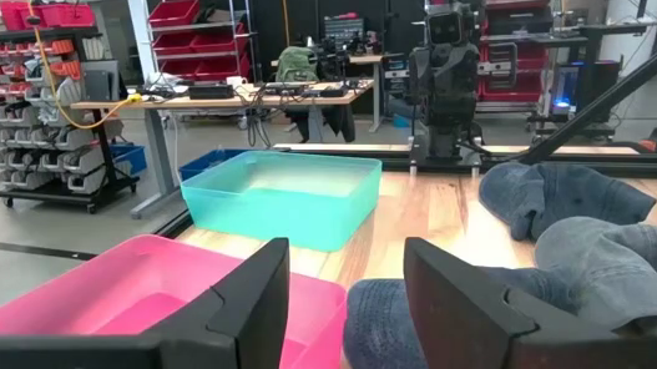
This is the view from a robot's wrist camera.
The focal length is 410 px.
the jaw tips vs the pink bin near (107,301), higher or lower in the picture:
Higher
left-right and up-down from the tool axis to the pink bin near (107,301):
Left 22 cm, down 19 cm
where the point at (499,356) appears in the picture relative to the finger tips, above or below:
Below
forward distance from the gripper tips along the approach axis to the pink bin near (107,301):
24 cm
